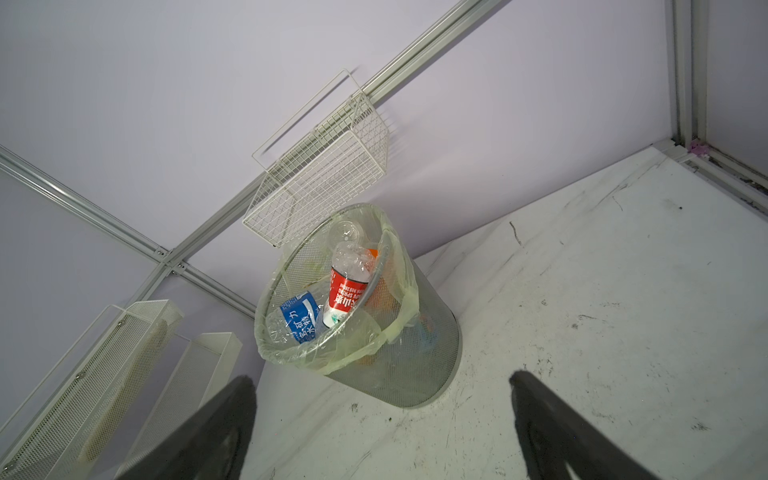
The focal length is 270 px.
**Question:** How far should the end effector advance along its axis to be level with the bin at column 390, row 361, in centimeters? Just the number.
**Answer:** 20.4

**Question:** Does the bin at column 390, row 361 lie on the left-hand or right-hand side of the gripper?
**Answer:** right

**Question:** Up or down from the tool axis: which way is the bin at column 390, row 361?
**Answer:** down

